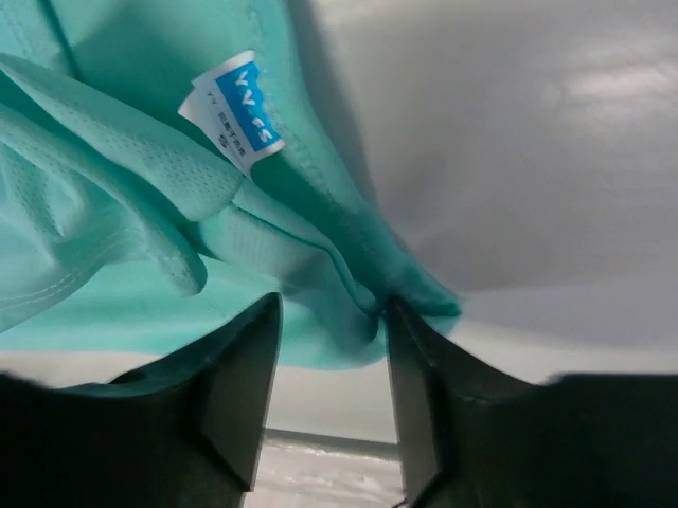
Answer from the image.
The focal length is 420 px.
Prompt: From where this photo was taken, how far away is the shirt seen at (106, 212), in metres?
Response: 0.114m

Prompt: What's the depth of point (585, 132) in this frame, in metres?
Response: 0.094m

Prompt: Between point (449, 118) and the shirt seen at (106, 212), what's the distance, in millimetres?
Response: 95mm

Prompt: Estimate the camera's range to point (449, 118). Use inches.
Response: 3.9in

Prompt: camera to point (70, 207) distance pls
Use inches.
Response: 4.2in

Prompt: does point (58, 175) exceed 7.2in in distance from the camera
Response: no

